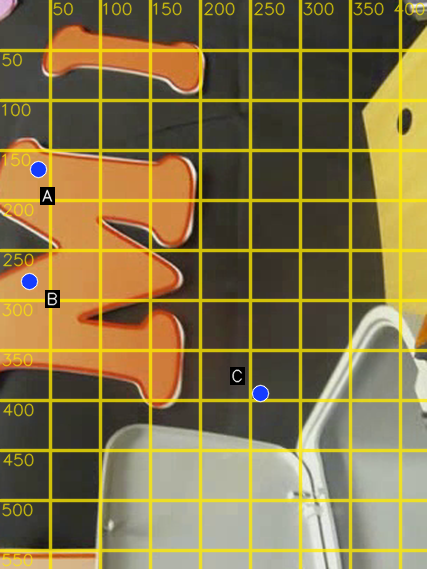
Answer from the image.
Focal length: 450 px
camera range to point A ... 0.598 m
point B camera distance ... 0.533 m
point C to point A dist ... 0.486 m
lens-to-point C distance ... 0.593 m
